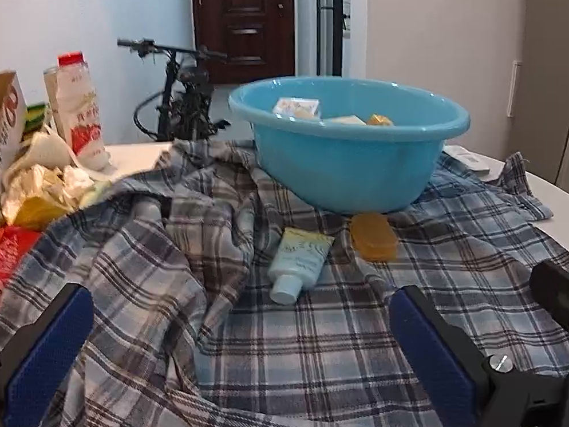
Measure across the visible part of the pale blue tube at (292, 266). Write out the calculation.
Real size ≈ 4.4 cm
Opposite edges: (272, 259), (319, 276)
Size in pixels = √((319 - 272)² + (276 - 259)²) = 50 px
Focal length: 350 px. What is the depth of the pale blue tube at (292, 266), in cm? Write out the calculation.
Distance = focal length · real size / size in pixels = 350 · 4.4 / 50 = 30.8 cm
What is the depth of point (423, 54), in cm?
145.0
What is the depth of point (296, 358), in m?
0.23
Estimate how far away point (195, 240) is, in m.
0.30
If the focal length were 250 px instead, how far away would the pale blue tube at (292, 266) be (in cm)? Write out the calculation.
Distance = focal length · real size / size in pixels = 250 · 4.4 / 50 = 22.0 cm
